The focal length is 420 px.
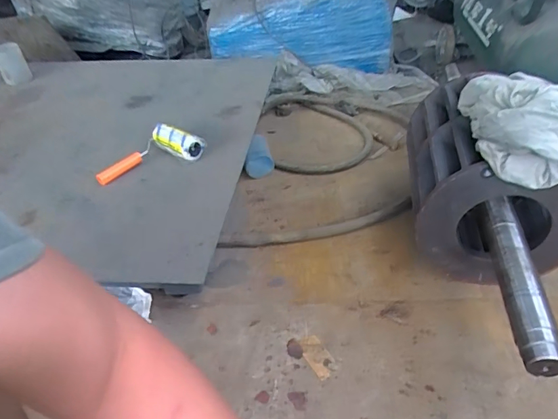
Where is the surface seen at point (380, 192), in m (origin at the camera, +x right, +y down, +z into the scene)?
(0.278, -0.047, 1.130)

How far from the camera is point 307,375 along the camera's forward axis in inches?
27.81

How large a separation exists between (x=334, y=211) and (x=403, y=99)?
37.71 inches

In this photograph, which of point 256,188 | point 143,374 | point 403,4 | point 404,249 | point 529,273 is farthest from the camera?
point 403,4

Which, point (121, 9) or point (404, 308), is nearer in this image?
point (404, 308)

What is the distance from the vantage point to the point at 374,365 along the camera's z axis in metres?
0.703

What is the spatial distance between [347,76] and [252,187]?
1.375m

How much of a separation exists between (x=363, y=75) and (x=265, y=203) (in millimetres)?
1541

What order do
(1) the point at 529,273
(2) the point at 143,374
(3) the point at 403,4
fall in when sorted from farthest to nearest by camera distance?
1. (3) the point at 403,4
2. (1) the point at 529,273
3. (2) the point at 143,374

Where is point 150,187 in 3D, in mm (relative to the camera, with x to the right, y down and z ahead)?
(-314, -54, 1053)

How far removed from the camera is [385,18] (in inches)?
91.32

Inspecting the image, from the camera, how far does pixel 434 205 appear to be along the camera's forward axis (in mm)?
701

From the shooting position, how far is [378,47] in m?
2.399

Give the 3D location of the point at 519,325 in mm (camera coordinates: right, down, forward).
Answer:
(326, 156, 545)

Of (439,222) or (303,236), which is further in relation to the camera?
(303,236)

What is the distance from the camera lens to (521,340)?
1.756 feet

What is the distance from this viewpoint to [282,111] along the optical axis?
2317 mm

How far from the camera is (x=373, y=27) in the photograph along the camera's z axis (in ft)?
8.251

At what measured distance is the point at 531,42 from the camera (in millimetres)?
1077

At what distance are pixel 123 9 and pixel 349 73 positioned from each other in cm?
133.4

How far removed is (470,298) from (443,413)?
0.244 metres

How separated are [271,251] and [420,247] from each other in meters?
0.351

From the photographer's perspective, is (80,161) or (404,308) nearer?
(404,308)
